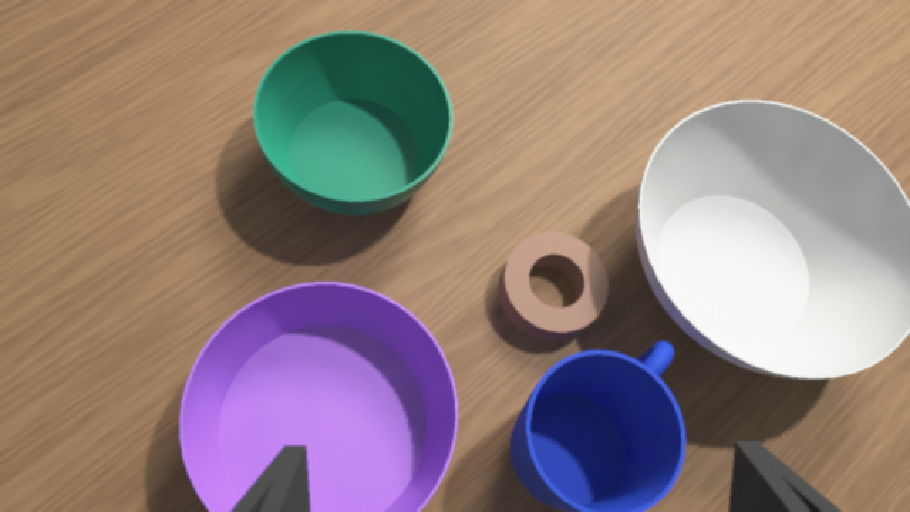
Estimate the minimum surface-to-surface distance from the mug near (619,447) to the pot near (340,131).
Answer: about 0.119m
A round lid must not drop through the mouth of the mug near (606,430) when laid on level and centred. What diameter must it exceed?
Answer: about 0.071m
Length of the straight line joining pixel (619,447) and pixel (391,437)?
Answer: about 0.122m
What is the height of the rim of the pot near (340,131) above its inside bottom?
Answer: about 0.045m
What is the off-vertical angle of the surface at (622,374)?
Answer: about 5°
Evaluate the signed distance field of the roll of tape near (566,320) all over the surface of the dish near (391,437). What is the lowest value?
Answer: about 0.055m
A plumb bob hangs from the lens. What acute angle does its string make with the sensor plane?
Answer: about 67°
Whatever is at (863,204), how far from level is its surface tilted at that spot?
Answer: about 65°
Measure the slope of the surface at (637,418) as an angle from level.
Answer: about 84°
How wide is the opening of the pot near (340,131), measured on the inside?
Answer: about 0.104m
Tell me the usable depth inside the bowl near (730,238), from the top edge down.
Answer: about 0.057m
